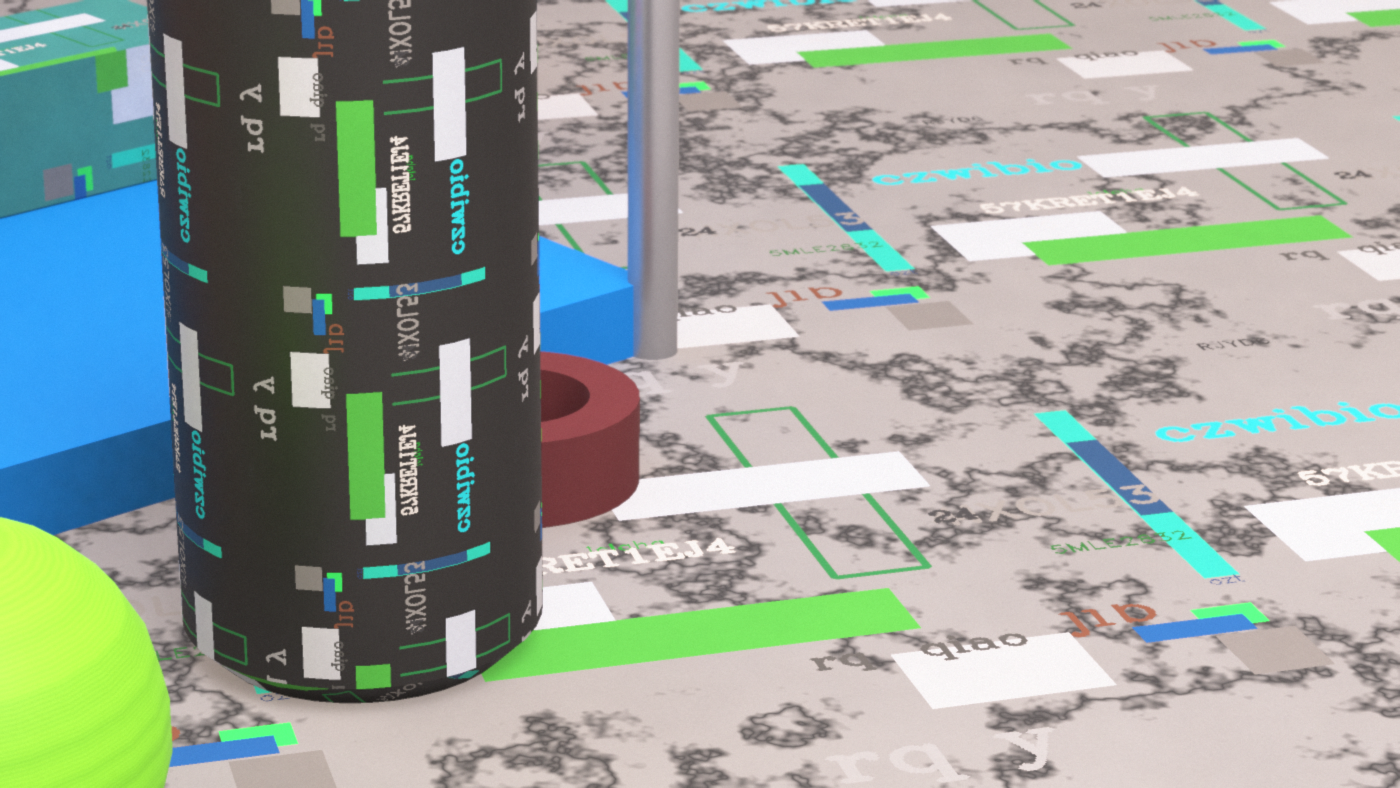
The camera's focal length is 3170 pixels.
point-to-point distance the spot at <225, 644>–the spot at <495, 609> (centimetres): 5
the spot at <614, 250> depth from viewpoint (centimetres): 81
depth at the spot at <971, 105> (centimetres): 94
